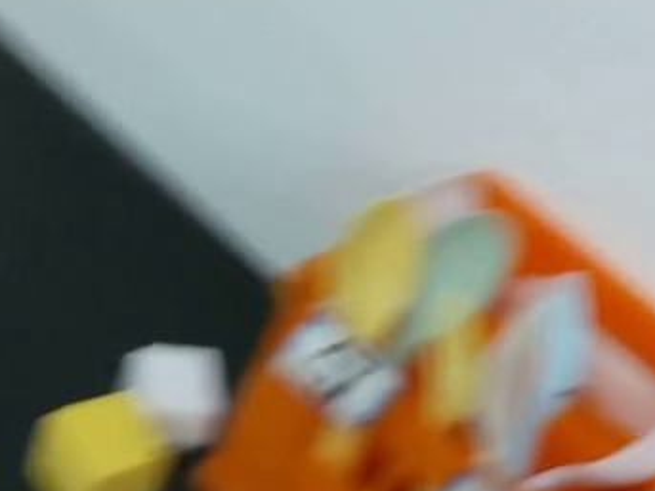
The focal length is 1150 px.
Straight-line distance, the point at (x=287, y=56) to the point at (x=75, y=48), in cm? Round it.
About 15 cm.
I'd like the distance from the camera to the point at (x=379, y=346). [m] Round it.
About 0.44 m.
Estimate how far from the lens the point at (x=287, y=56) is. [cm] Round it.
About 62 cm.
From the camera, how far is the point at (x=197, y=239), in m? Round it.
About 0.56 m.
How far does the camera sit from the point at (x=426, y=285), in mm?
About 436 mm.
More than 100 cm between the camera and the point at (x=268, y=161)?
No.
